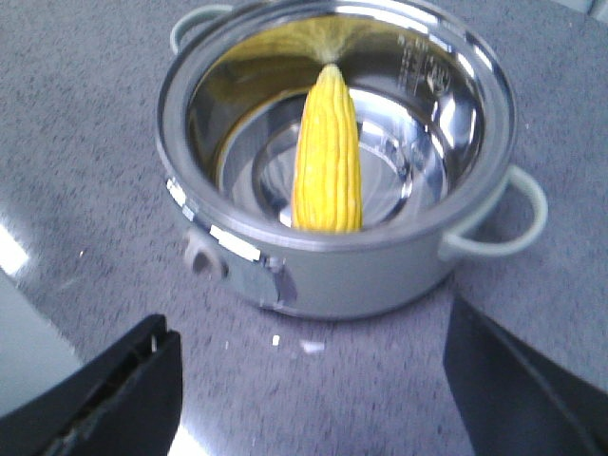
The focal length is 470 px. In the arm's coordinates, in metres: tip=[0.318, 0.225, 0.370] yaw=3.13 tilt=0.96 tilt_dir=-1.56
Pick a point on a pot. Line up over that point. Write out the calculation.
Pot: at (342, 257)
Going straight down, the gripper lands: below the image
Error right in the image ≈ 0.016 m
Error up in the image ≈ 0.091 m
Image right, in the arm's axes = (cos(yaw), sin(yaw)) = (cos(3.13), sin(3.13)) = (-1.000, 0.012)
Image up, in the arm's axes = (-sin(yaw), cos(yaw)) = (-0.012, -1.000)
Move = error right * image right + error up * image up = 0.016 * (-1.000, 0.012) + 0.091 * (-0.012, -1.000) = (-0.017, -0.091) m
New position = tip + move = (0.318, 0.225) + (-0.017, -0.091) = (0.301, 0.134) m
Distance to move = sqrt((-0.017)^2 + (-0.091)^2) = 0.093 m
Lined up already (within 0.02 m)? 0.093 >= 0.02, so no
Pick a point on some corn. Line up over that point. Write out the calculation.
Corn: at (330, 153)
Going straight down, the gripper lands: below the image
Error right in the image ≈ 0.013 m
Error up in the image ≈ 0.191 m
Image right, in the arm's axes = (cos(yaw), sin(yaw)) = (cos(3.13), sin(3.13)) = (-1.000, 0.012)
Image up, in the arm's axes = (-sin(yaw), cos(yaw)) = (-0.012, -1.000)
Move = error right * image right + error up * image up = 0.013 * (-1.000, 0.012) + 0.191 * (-0.012, -1.000) = (-0.015, -0.191) m
New position = tip + move = (0.318, 0.225) + (-0.015, -0.191) = (0.303, 0.034) m
Distance to move = sqrt((-0.015)^2 + (-0.191)^2) = 0.192 m
Lined up already (within 0.02 m)? 0.192 >= 0.02, so no
